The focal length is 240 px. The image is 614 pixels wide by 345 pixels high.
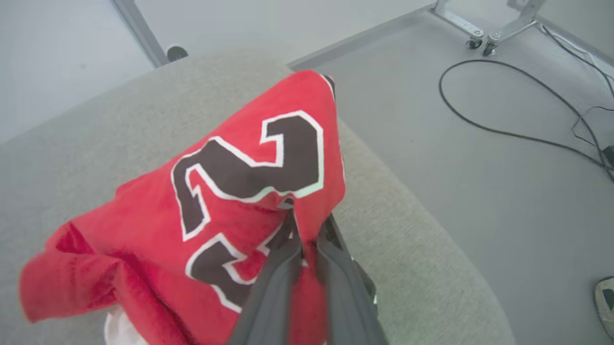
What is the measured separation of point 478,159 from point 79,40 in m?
0.835

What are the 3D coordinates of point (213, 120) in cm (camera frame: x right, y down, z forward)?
(-10.2, -5.9, 26.0)

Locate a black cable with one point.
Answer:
[503,129]

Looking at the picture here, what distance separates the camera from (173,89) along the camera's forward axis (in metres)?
0.307

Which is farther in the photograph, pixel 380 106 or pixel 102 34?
pixel 380 106

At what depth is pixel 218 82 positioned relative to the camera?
0.997ft

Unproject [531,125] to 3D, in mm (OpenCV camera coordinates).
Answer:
(577, -123, 574)

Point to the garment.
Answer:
(144, 249)

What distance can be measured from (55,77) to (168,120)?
0.337m

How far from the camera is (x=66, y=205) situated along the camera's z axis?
21.8cm

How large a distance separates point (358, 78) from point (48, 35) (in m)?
0.680

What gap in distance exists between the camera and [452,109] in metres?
0.614

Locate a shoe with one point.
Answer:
(605, 299)

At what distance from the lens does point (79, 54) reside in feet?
1.311

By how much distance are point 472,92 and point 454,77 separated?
0.070m

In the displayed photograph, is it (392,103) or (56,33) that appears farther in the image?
(392,103)

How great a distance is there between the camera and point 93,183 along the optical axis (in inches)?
9.05

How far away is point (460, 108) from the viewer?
61.7 centimetres

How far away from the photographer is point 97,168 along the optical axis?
24.0cm

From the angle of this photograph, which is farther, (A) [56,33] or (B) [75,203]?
(A) [56,33]
